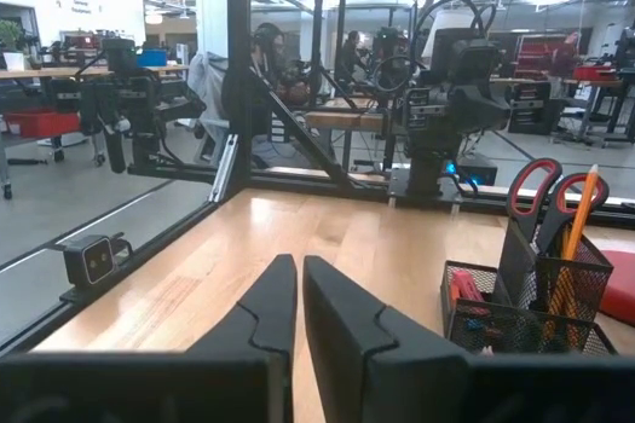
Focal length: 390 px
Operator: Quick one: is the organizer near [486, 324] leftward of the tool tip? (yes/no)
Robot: No.
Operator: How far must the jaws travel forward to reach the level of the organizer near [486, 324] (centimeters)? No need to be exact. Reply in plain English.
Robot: Looks like 19 cm.
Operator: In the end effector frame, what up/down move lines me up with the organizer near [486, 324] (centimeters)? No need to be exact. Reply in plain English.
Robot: 15 cm down in the tool frame.
